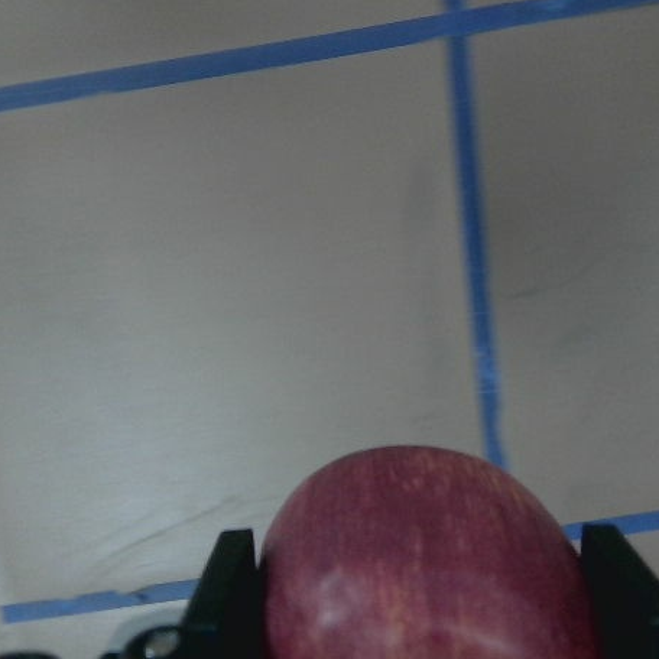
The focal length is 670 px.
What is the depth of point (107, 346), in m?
0.307
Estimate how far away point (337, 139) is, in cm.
29.1
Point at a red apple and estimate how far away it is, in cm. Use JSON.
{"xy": [406, 551], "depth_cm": 13.6}
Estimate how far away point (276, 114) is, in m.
0.290
